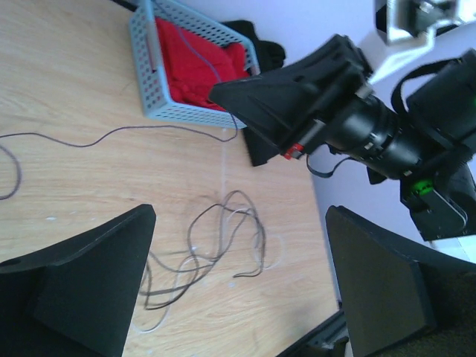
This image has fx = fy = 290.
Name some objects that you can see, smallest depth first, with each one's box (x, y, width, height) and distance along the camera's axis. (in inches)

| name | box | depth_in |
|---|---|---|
| black cable | [0, 145, 22, 56] | 13.8 |
| light blue plastic basket | [129, 0, 131, 128] | 18.6 |
| black cable | [139, 190, 127, 120] | 20.8 |
| red cloth | [155, 18, 93, 93] | 22.0 |

